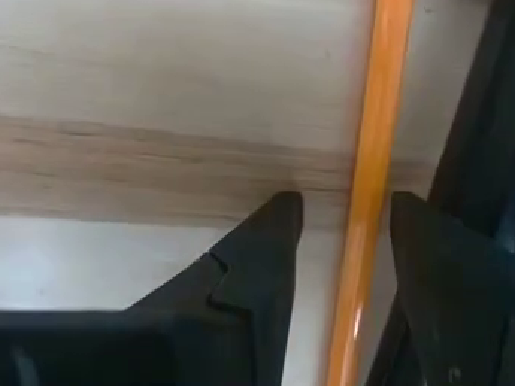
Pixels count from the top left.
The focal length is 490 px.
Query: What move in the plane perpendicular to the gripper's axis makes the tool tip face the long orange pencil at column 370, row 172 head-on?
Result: Approximately 0.5 cm right and 1.0 cm up.
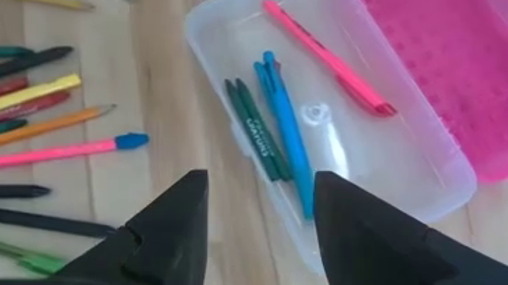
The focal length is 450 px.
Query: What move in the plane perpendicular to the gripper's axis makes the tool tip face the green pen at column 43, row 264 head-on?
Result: Approximately 13.4 cm left and 15.5 cm down.
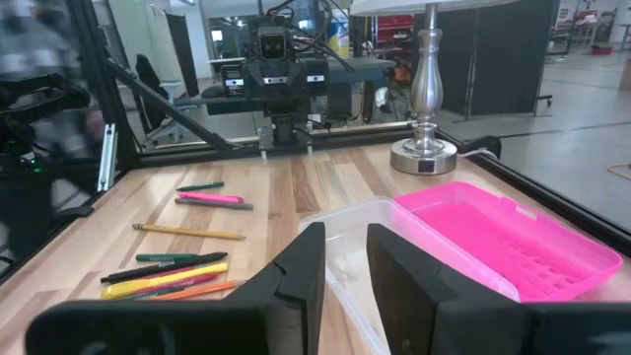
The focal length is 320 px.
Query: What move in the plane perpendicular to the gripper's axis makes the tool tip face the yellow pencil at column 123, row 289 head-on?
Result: Approximately 22.4 cm left and 18.0 cm down.
